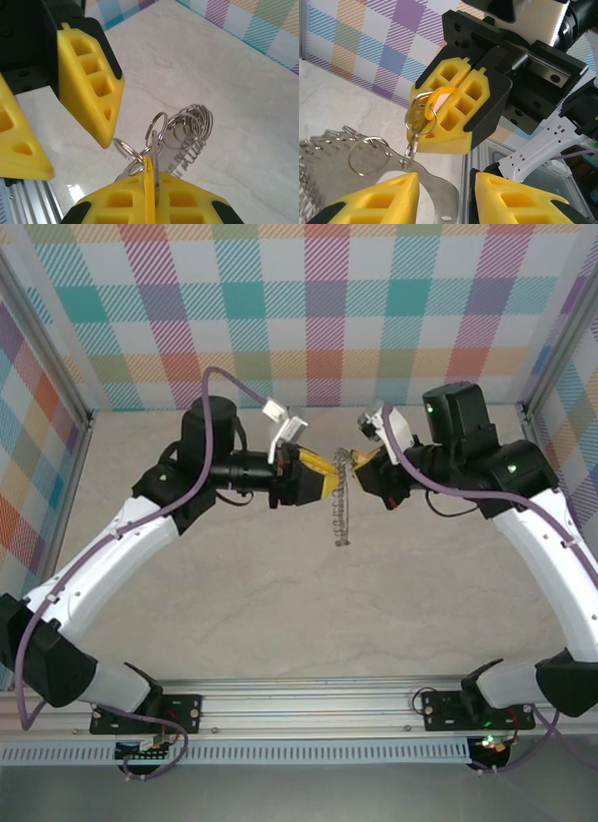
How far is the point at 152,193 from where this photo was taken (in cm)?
6.2

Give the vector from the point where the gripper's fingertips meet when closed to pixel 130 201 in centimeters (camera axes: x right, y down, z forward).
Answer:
(-0.8, 0.0, -2.1)

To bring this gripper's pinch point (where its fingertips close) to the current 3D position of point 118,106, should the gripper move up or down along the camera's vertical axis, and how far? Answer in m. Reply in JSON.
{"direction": "up", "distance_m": 0.039}

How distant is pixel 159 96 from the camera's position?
1.764 feet

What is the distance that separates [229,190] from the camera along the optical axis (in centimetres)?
39.7

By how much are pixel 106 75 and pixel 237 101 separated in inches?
18.78

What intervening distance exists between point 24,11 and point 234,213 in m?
0.130

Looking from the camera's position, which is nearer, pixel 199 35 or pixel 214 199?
pixel 214 199

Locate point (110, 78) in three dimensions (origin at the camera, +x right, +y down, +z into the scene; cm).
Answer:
(-2.0, -1.9, 10.0)

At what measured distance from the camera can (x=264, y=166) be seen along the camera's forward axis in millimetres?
411

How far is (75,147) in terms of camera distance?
49.7 cm

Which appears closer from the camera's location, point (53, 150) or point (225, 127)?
point (225, 127)

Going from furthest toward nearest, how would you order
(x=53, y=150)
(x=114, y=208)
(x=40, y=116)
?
(x=40, y=116) → (x=53, y=150) → (x=114, y=208)

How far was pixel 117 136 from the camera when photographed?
0.496 meters

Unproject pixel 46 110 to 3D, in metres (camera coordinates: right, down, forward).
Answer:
(-0.317, -0.006, 0.572)

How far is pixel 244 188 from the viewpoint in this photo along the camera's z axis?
396 millimetres

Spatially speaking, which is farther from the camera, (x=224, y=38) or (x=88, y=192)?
(x=224, y=38)

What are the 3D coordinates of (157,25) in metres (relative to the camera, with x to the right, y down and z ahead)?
(0.039, -0.327, 0.687)

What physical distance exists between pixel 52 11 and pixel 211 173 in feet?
1.399

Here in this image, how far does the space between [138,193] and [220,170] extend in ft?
1.324

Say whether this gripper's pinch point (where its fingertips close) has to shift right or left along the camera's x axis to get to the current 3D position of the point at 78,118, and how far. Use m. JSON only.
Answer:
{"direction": "left", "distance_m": 0.045}

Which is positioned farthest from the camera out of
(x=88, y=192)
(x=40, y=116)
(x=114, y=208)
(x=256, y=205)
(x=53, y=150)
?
(x=40, y=116)

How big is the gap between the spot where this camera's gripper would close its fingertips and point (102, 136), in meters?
0.034

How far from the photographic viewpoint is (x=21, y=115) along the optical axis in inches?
2.91

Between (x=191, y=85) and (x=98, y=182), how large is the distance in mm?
365

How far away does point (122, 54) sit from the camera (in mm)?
641

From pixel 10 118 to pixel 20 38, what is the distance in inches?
2.28
